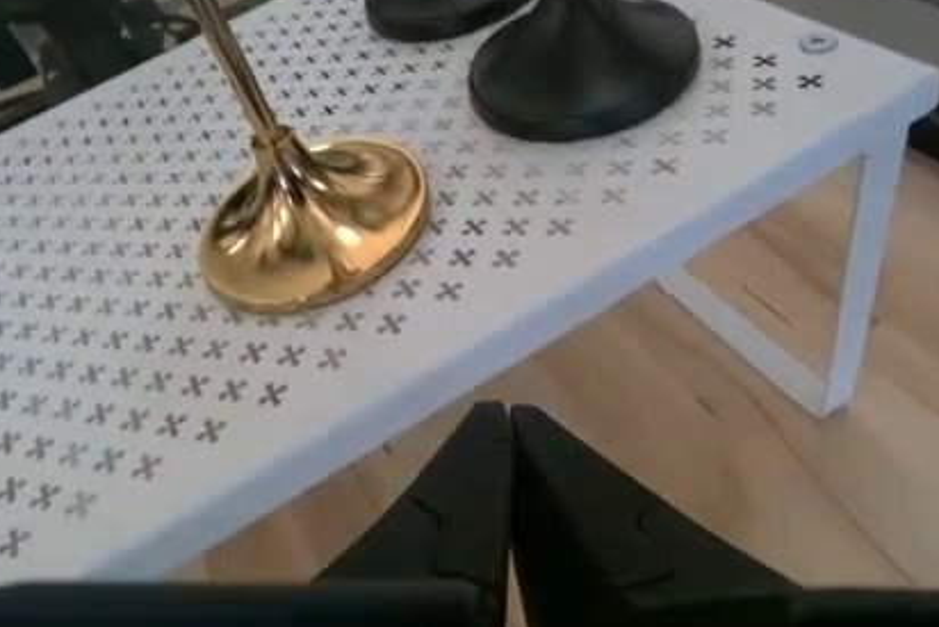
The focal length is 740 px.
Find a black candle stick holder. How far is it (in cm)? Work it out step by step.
Pixel: (586, 64)
Opposite edges: (533, 12), (689, 83)
Size in the image = sqrt((689 - 533)^2 + (83 - 12)^2) = 171 px
Physical size ≈ 4.7 cm
Distance from the camera = focal length * physical size / size in the image = 740 * 4.7 / 171 = 20.3 cm
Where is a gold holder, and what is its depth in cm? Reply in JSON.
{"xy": [317, 222], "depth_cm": 18.4}
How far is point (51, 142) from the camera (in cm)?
28.2
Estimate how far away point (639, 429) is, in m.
0.311
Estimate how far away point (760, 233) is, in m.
0.366
